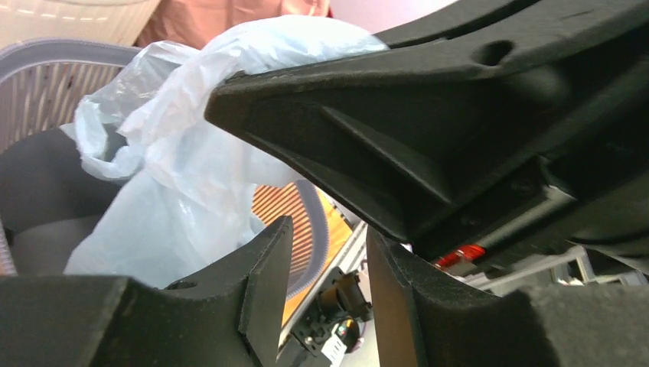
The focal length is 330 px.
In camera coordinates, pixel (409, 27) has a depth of 9.7 cm.
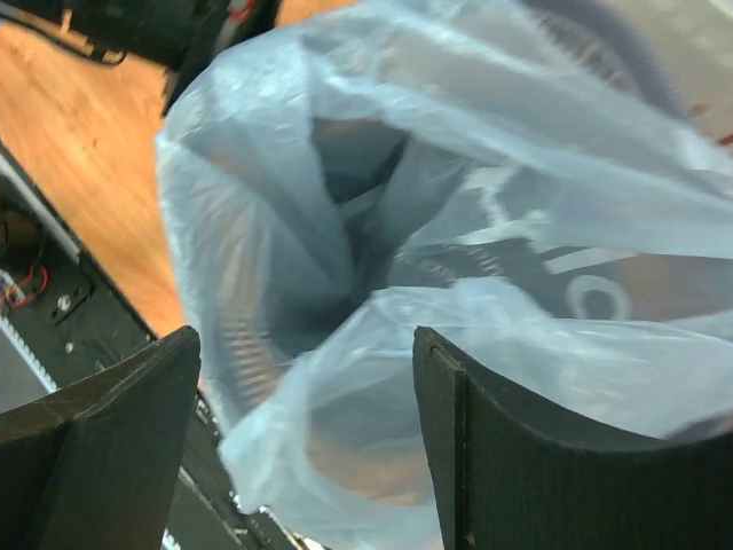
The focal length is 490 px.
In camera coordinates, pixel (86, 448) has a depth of 7.4 cm.
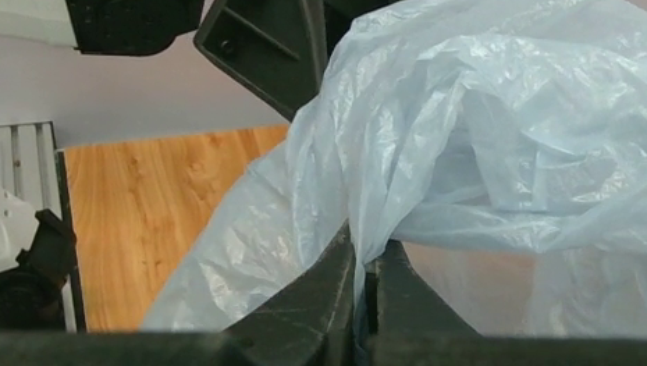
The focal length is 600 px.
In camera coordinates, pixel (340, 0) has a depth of 31.0 cm.
